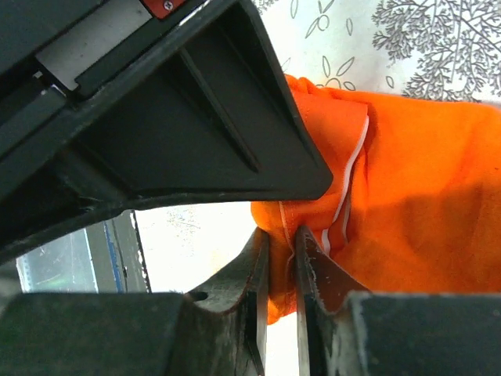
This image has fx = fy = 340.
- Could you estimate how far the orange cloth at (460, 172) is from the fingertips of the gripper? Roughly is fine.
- 7 cm.
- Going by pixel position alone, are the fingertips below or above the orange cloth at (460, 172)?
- Below.
